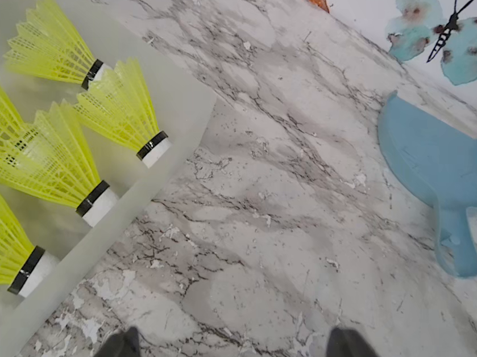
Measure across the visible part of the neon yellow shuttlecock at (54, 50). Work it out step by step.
Actual size ≈ 4.8 cm
Opposite edges: (26, 74), (78, 32)
Apparent size = √((78 − 26)² + (74 − 32)²) = 67 px
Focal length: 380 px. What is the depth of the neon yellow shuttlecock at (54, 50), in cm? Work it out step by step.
Depth = focal length × actual size / apparent size = 380 × 4.8 / 67 = 27.2 cm
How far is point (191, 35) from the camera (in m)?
0.399
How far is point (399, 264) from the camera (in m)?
0.319
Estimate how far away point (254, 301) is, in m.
0.268
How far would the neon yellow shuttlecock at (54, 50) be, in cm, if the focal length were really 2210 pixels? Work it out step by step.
Depth = focal length × actual size / apparent size = 2210 × 4.8 / 67 = 158.3 cm
